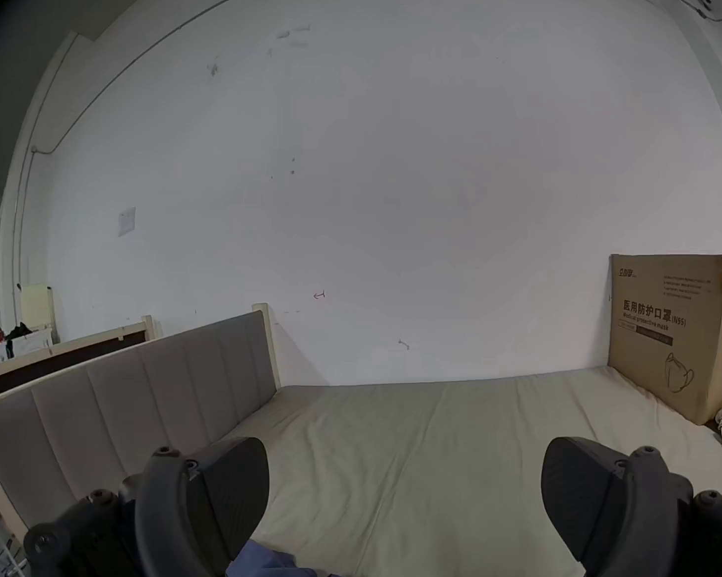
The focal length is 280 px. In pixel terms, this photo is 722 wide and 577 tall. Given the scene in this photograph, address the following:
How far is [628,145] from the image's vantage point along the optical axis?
0.76 m

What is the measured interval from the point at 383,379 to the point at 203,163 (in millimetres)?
1400

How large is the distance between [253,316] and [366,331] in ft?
1.53

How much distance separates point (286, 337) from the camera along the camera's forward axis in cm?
121.8

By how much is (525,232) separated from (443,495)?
94.5cm

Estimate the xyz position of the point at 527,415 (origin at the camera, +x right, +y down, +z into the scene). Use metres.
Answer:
(0.488, 0.377, 0.680)

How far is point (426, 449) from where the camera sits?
2.048 ft

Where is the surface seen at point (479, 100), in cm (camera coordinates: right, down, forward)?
(45.0, -79.7, 93.8)

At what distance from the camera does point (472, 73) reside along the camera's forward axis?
36.63 inches

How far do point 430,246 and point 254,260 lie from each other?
764 millimetres

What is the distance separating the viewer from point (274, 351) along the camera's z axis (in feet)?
4.04

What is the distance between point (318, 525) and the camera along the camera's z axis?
0.41m

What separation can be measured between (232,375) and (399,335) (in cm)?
64.9

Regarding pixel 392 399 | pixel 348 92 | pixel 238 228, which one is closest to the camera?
pixel 392 399

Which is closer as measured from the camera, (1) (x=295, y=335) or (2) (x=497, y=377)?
(2) (x=497, y=377)

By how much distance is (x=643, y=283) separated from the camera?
2.181 ft

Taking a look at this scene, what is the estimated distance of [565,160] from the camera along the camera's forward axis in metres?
0.87

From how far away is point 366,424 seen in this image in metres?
0.80

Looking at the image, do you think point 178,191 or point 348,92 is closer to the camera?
point 348,92

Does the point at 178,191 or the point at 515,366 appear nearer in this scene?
the point at 515,366

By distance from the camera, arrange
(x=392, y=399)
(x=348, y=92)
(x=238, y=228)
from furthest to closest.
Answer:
(x=238, y=228)
(x=348, y=92)
(x=392, y=399)

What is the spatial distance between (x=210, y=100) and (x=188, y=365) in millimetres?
1438

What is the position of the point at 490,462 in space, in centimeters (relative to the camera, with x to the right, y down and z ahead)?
(29.0, 40.4, 51.9)
